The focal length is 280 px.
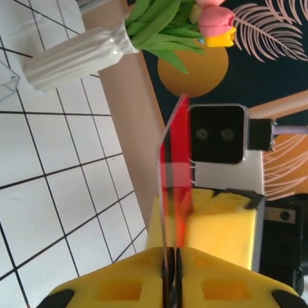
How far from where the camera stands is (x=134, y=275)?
7.0 centimetres

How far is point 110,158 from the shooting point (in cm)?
64.5

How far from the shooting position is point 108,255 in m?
0.53

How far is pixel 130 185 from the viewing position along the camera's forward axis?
699mm

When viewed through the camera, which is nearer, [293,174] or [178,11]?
[178,11]

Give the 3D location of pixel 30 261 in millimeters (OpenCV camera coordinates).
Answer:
(-161, 140, 363)

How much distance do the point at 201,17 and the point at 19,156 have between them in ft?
1.01

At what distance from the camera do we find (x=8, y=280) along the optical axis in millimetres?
327

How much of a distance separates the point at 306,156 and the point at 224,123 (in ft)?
1.77

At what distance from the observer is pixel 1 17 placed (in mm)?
439

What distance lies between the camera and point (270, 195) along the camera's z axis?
2.169ft

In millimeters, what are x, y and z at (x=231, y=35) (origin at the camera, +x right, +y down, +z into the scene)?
(109, -166, 380)

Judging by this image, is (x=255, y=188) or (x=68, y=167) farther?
(x=68, y=167)

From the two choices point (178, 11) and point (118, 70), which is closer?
point (178, 11)

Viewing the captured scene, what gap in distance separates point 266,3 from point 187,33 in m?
0.38

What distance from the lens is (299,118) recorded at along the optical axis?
2.072 feet

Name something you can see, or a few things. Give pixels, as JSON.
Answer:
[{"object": "credit card", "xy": [174, 171]}]

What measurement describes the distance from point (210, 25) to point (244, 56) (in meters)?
0.36
